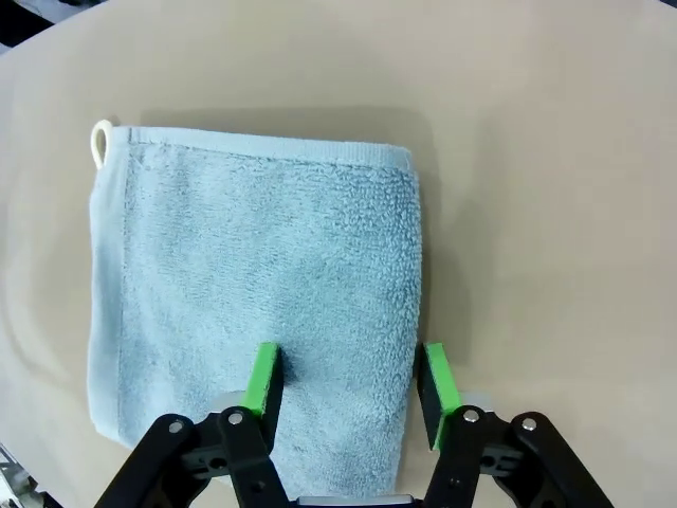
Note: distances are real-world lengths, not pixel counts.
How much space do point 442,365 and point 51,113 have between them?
11.14 inches

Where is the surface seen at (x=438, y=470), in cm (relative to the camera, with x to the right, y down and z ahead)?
(2.3, 5.0, 8.0)

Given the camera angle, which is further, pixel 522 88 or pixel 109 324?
pixel 109 324

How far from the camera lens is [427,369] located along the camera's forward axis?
0.124 metres

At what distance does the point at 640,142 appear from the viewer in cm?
10.7

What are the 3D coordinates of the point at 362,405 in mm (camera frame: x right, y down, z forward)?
(8, 54, 138)

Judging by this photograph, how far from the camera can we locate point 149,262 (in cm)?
16.0

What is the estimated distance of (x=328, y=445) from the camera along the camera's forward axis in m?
0.147

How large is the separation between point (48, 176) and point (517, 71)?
28.6cm

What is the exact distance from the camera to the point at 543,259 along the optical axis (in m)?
0.129

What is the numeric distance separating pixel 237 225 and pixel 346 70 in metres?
0.074

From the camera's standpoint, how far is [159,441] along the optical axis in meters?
0.087

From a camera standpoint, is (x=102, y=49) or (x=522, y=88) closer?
(x=522, y=88)

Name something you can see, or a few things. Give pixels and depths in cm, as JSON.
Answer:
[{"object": "folded grey-blue towel", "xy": [255, 275], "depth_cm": 14.3}]

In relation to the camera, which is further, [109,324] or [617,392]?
[109,324]

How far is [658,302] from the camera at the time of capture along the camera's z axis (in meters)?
0.116

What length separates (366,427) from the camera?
0.458 feet

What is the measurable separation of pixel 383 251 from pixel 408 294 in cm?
1.7
